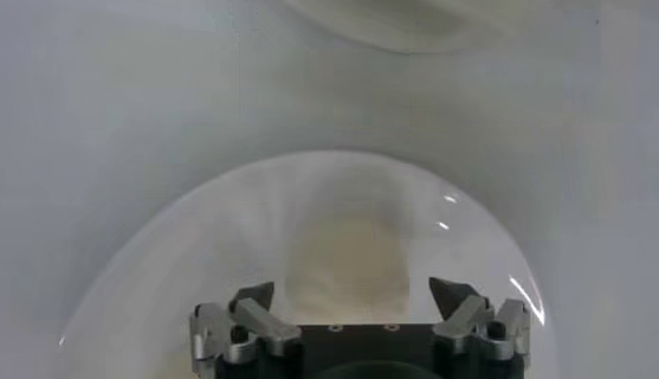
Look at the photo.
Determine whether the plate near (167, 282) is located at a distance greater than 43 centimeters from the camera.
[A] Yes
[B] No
[B]
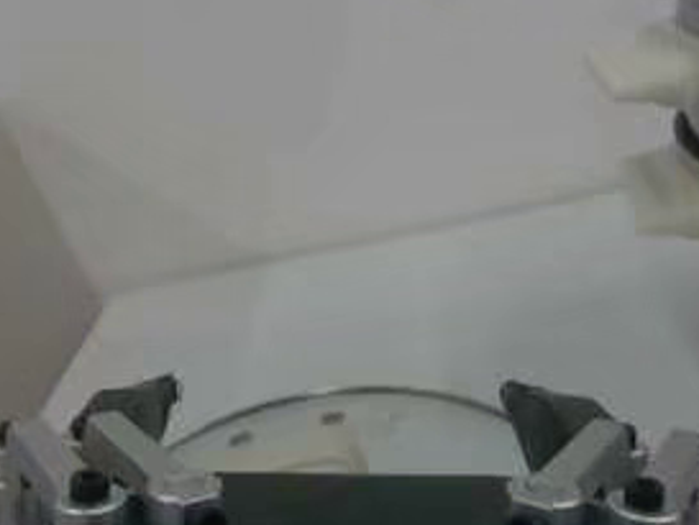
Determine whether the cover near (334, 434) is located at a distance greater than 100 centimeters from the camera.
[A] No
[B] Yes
[A]
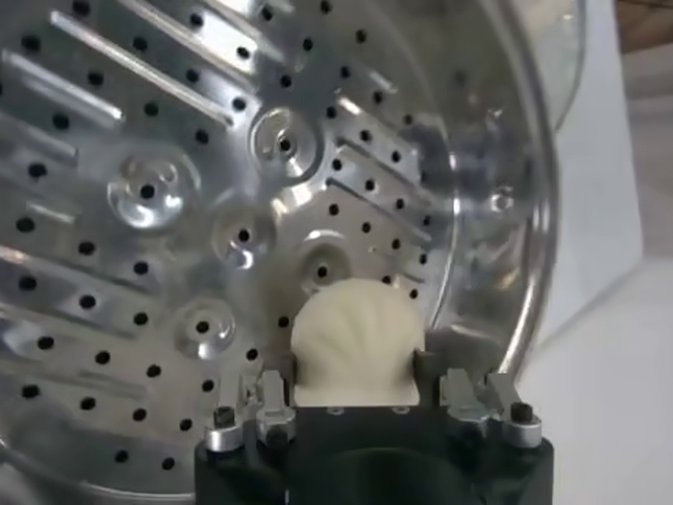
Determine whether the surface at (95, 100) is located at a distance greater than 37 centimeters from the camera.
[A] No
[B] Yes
[A]
